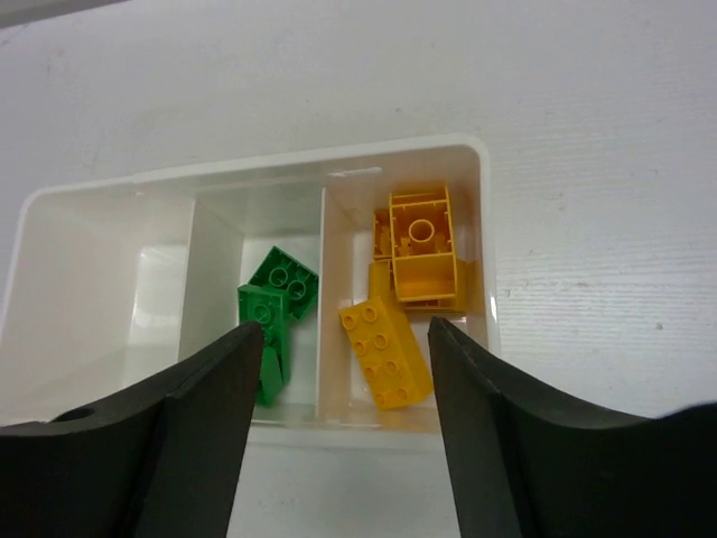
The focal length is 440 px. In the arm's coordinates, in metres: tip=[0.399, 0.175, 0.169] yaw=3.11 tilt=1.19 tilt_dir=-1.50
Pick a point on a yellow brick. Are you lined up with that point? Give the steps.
Yellow brick: at (384, 344)
Spot straight below the gripper: (400, 360)
Gap right in the image ~ -0.008 m
Gap up in the image ~ 0.009 m
Image right, in the arm's axes = (cos(yaw), sin(yaw)) = (cos(3.11), sin(3.11)) = (-1.000, 0.032)
Image up, in the arm's axes = (-sin(yaw), cos(yaw)) = (-0.032, -1.000)
Move = gap right * image right + gap up * image up = -0.008 * (-1.000, 0.032) + 0.009 * (-0.032, -1.000) = (0.008, -0.009) m
New position = tip + move = (0.399, 0.175) + (0.008, -0.009) = (0.407, 0.166) m
Length of the move = sqrt(0.008**2 + (-0.009)**2) = 0.012 m
Lined up (within 0.02 m)? 0.012 < 0.02, so yes
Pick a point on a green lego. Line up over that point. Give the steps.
Green lego: at (280, 271)
Spot straight below the gripper: (400, 360)
Gap right in the image ~ -0.080 m
Gap up in the image ~ 0.062 m
Image right, in the arm's axes = (cos(yaw), sin(yaw)) = (cos(3.11), sin(3.11)) = (-1.000, 0.032)
Image up, in the arm's axes = (-sin(yaw), cos(yaw)) = (-0.032, -1.000)
Move = gap right * image right + gap up * image up = -0.080 * (-1.000, 0.032) + 0.062 * (-0.032, -1.000) = (0.078, -0.065) m
New position = tip + move = (0.399, 0.175) + (0.078, -0.065) = (0.477, 0.110) m
Length of the move = sqrt(0.078**2 + (-0.065)**2) = 0.102 m
Lined up before moving (within 0.02 m)? 0.102 >= 0.02, so no
